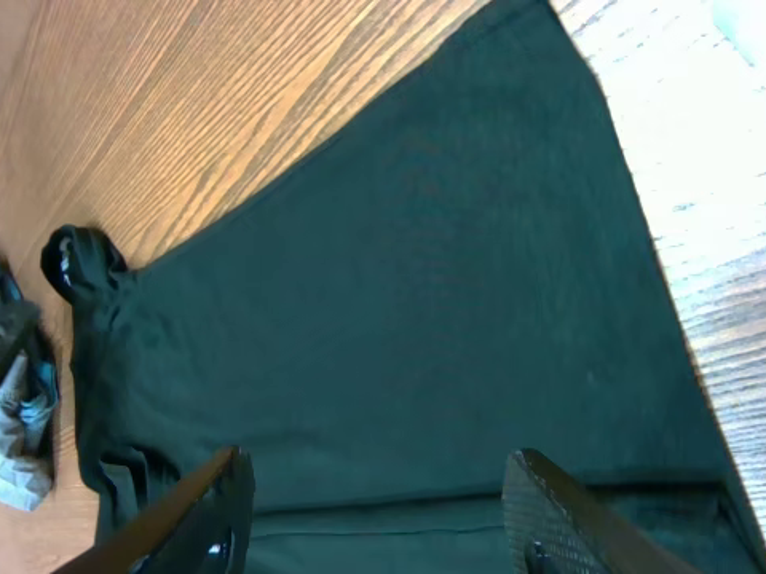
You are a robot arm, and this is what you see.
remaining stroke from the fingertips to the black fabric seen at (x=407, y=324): 0.175 m
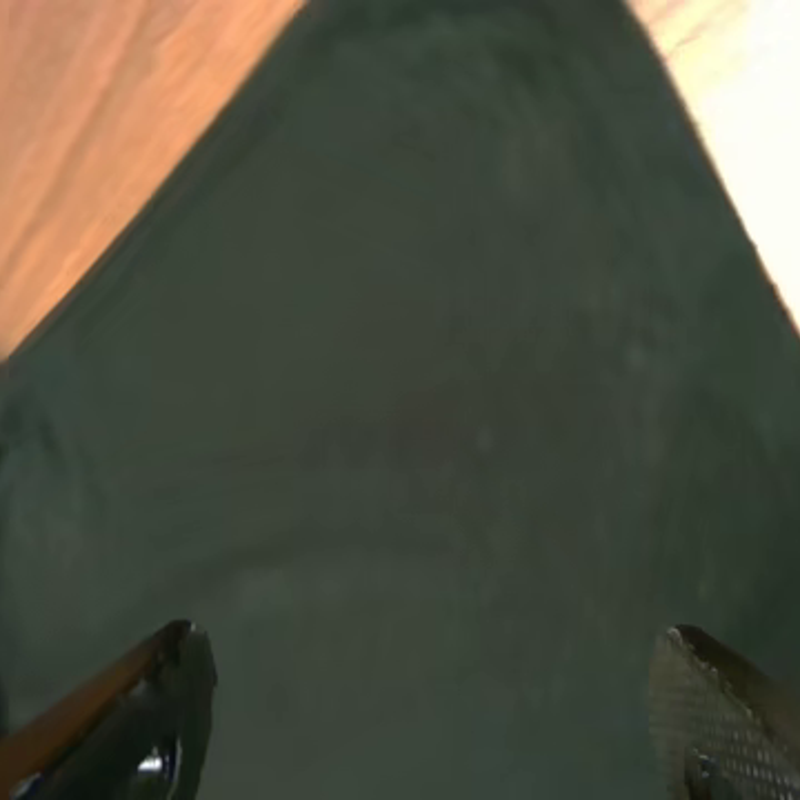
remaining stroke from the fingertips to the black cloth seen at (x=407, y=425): 0.161 m
